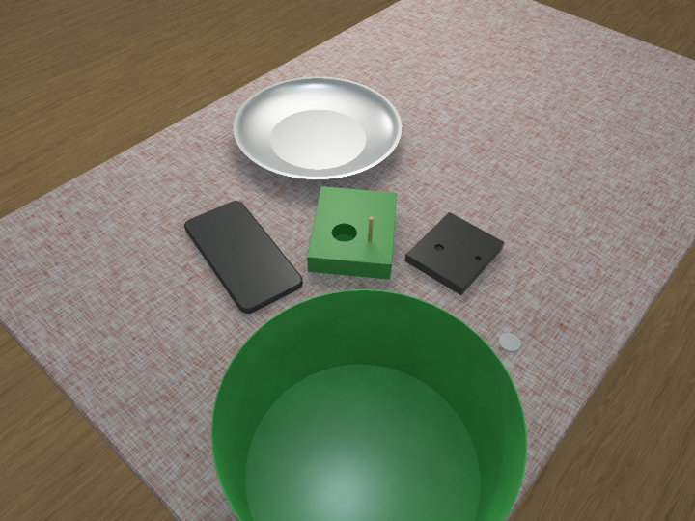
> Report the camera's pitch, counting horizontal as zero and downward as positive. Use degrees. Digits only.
49
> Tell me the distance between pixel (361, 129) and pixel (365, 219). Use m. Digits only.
0.199
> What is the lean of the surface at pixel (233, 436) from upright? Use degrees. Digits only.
8
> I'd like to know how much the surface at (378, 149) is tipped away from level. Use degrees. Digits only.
24
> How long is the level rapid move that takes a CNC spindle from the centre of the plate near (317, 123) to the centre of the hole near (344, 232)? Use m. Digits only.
0.202
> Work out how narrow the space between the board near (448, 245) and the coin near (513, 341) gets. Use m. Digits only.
0.061
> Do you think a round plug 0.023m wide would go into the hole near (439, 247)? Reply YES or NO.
NO
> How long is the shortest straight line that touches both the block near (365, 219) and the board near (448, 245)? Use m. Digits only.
0.015
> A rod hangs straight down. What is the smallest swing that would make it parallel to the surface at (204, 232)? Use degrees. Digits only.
90
